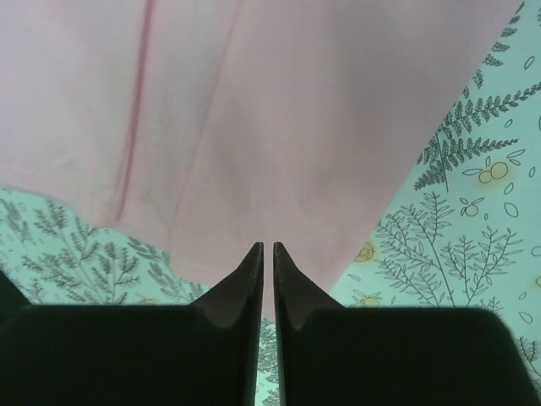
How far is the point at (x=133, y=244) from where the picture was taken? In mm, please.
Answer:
~232mm
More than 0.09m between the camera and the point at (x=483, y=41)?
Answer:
yes
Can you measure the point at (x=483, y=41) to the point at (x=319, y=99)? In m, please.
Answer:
~0.072m
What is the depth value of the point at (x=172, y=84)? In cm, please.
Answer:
~17.1cm
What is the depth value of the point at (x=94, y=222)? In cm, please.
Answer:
~22.8cm
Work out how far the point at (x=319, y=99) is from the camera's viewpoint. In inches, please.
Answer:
~6.4in
